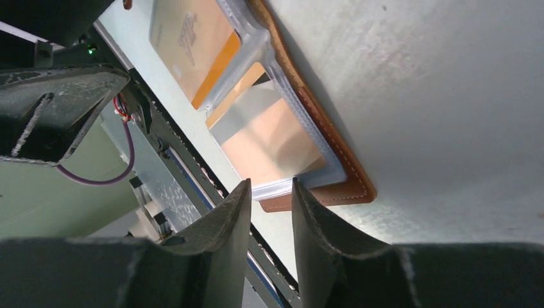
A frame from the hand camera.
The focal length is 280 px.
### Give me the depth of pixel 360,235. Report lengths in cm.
About 7.8 cm from the camera.

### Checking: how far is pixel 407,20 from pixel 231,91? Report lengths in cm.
Estimated: 9.0 cm.

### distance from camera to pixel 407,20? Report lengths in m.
It's 0.077 m away.

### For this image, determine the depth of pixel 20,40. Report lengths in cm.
18.2 cm, roughly.

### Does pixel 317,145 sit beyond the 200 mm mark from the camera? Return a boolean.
False

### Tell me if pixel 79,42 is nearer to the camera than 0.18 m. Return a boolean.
False

